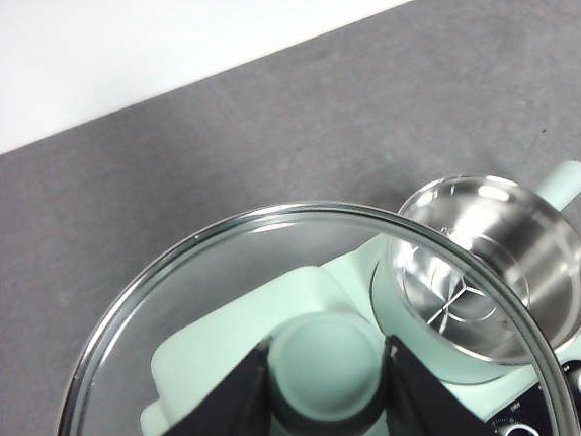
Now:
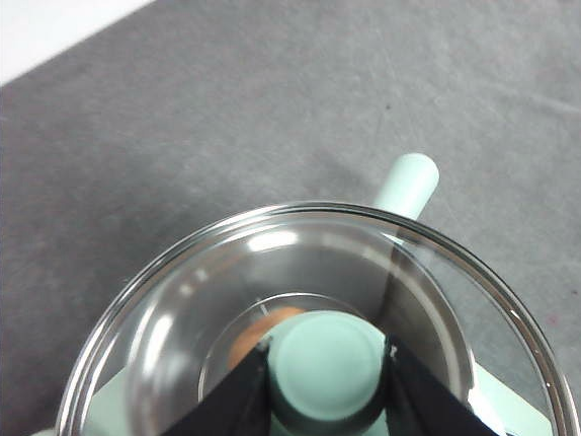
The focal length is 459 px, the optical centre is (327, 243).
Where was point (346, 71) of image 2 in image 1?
[515, 96]
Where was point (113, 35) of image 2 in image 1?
[347, 34]
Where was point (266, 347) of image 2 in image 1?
on the gripper
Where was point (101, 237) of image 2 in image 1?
[322, 173]
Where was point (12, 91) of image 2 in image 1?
[275, 59]
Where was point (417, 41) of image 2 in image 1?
[577, 85]
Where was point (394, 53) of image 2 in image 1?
[556, 90]
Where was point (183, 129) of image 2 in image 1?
[387, 112]
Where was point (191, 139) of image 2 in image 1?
[391, 121]
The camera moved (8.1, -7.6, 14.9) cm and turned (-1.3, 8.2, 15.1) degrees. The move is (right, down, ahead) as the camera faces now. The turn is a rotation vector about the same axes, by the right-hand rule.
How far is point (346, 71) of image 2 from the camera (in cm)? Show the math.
Same point in image 1: (515, 96)
Lens distortion: small
Corrected for the turn = (515, 96) rotated by (1.3, -8.2, -15.1) degrees = (400, 56)
Shift in x = 400 - 346 = 54 px
Pixels from centre = 400 - 327 = 73 px
Depth = (focal length · move right - pixels from centre · move ahead) / shift = (459 · 8.1 - 73 · 14.9) / 54 = (3717.9 - 1087.7) / 54 = 2630.2 / 54 = 48.7 cm
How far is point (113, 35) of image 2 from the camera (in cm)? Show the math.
Same point in image 1: (347, 34)
Lens distortion: small
Corrected for the turn = (347, 34) rotated by (1.3, -8.2, -15.1) degrees = (224, 29)
Shift in x = 224 - 113 = 111 px
Pixels from centre = 224 - 327 = -103 px
Depth = (focal length · move right - pixels from centre · move ahead) / shift = (459 · 8.1 - (-103) · 14.9) / 111 = (3717.9 - (-1534.7)) / 111 = 5252.6 / 111 = 47.3 cm
